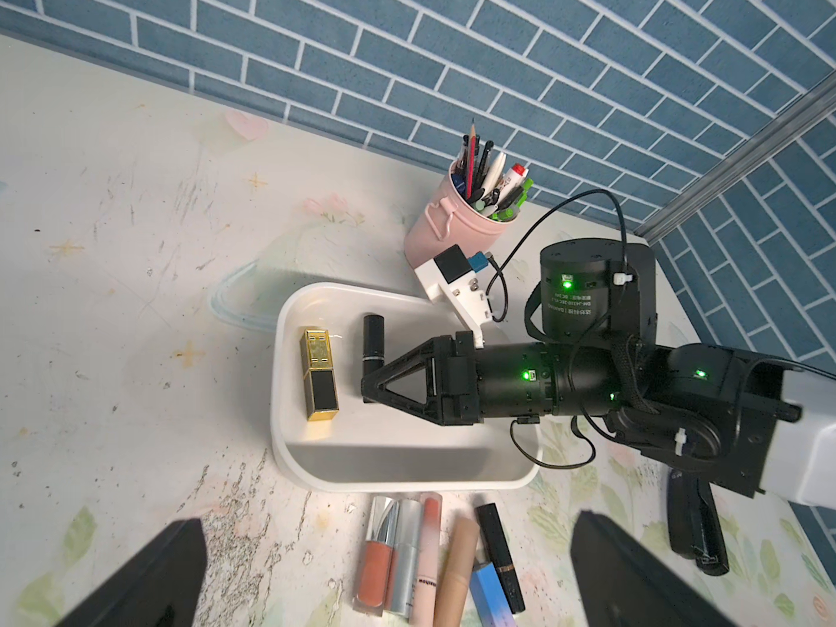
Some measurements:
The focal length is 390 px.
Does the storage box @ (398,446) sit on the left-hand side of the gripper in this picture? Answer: No.
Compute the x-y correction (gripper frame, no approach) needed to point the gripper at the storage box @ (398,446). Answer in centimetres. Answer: 1.1 right; 19.6 down
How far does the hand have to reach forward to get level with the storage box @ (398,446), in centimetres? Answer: 21.1
